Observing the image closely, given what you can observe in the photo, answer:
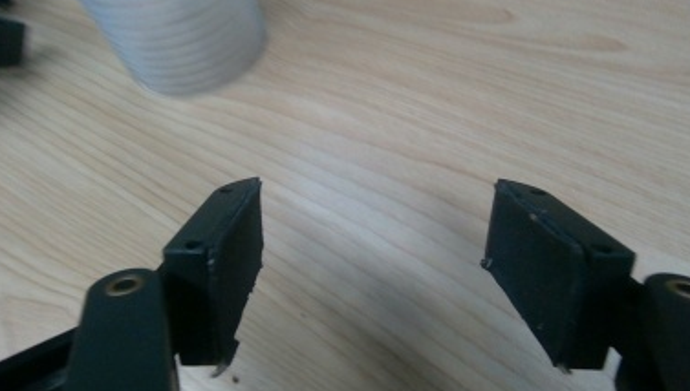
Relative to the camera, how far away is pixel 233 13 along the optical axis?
6.59 inches

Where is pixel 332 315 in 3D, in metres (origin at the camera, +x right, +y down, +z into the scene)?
(-0.004, 0.038, 0.127)

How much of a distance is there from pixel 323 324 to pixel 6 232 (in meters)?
0.13

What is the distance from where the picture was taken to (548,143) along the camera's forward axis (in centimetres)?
15.5

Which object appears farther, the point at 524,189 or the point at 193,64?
the point at 193,64

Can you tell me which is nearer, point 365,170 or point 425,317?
point 425,317

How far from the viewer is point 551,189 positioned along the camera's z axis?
14.4 cm

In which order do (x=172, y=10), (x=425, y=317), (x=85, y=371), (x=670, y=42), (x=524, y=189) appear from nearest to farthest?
(x=85, y=371) → (x=524, y=189) → (x=425, y=317) → (x=172, y=10) → (x=670, y=42)

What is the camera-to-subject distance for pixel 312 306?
0.423ft

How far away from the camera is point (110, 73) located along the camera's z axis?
0.638ft

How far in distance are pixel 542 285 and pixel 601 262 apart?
0.01 meters

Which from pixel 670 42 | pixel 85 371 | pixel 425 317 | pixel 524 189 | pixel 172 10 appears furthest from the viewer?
pixel 670 42

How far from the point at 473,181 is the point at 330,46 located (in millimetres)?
97

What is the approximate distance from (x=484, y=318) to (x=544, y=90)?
0.337ft

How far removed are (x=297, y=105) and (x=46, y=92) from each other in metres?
0.13

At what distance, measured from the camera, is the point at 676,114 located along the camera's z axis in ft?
0.52

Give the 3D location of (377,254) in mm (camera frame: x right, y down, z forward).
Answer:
(11, 20, 136)

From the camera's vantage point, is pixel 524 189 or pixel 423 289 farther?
pixel 423 289

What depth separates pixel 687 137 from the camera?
15.1 centimetres

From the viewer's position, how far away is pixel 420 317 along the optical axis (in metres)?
0.12

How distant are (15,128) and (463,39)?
0.703ft

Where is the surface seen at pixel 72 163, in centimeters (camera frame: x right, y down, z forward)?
(-11.7, -1.4, 16.7)

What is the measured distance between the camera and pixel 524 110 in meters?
0.16
